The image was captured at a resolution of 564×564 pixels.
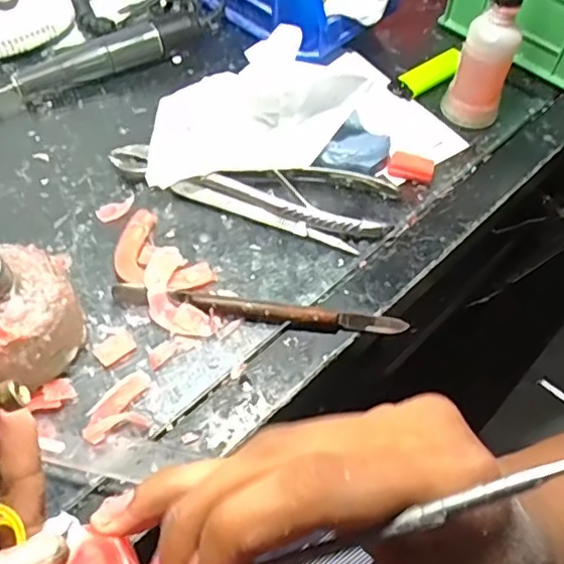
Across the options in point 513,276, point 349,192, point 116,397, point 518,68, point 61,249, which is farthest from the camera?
point 513,276

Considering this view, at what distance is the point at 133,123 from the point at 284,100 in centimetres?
11.9

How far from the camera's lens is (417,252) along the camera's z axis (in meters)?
0.399

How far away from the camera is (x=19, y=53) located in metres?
0.493

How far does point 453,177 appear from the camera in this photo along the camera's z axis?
44.0cm

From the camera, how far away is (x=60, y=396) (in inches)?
12.83

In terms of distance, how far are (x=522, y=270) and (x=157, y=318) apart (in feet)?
1.316

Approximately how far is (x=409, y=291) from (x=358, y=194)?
0.086m

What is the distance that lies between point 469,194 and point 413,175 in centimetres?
4.3

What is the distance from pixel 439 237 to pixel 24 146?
0.296 metres

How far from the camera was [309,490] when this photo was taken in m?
0.154

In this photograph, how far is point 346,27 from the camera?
48.6cm

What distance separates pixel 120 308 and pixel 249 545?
23.7cm

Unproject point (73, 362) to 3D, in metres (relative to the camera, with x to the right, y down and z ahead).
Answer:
(-0.117, 0.045, 0.344)

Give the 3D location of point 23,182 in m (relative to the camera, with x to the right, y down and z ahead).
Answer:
(-0.173, -0.066, 0.421)

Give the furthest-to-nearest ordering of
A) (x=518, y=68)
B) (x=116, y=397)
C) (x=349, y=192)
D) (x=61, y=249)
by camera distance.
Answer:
(x=518, y=68)
(x=349, y=192)
(x=61, y=249)
(x=116, y=397)

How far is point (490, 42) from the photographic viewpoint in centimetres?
42.0

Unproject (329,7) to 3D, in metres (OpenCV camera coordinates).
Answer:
(0.038, -0.213, 0.484)

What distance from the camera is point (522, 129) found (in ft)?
1.546

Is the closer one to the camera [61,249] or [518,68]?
[61,249]

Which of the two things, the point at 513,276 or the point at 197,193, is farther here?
the point at 513,276

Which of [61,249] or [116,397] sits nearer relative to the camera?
[116,397]

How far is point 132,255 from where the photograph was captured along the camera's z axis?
38.1 centimetres
